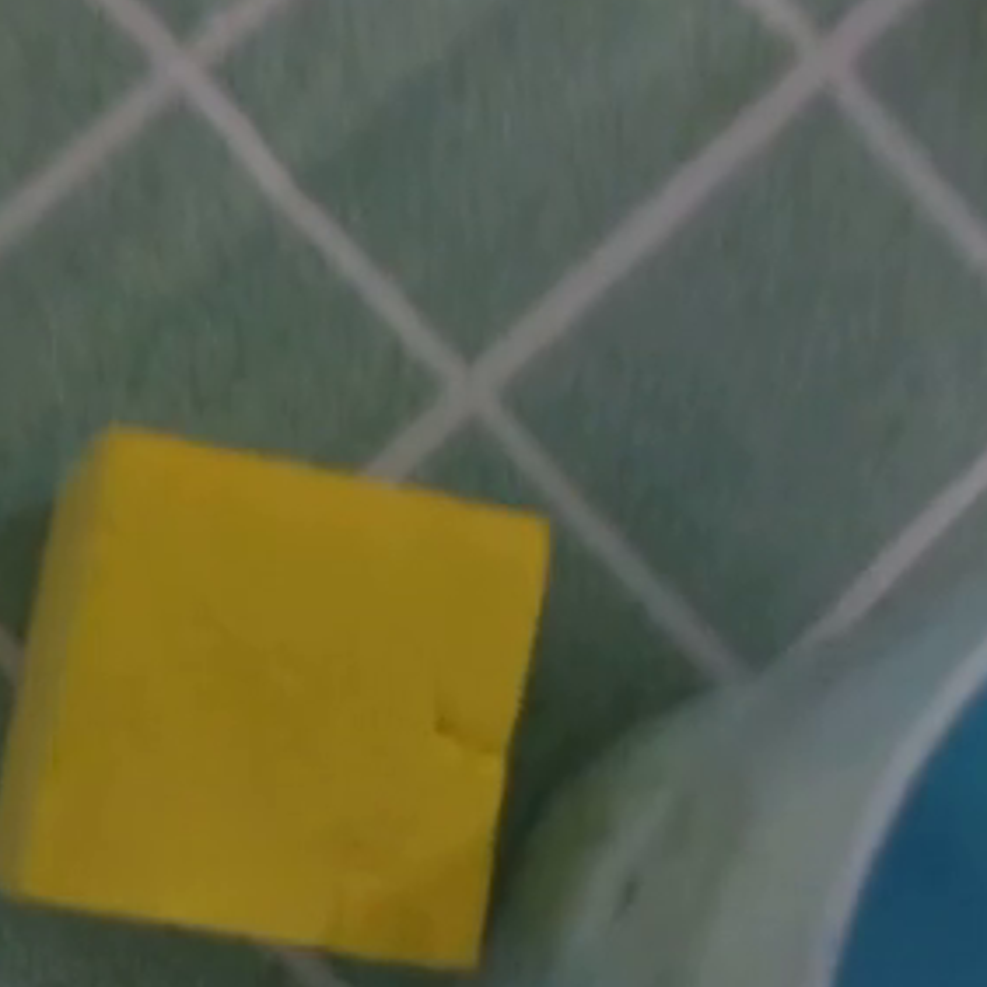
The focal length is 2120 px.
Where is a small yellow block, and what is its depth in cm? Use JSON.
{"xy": [278, 656], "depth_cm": 16.5}
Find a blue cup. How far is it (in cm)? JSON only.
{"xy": [915, 974], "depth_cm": 20.3}
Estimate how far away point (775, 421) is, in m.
0.216
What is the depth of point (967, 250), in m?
0.221
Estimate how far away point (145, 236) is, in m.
0.206
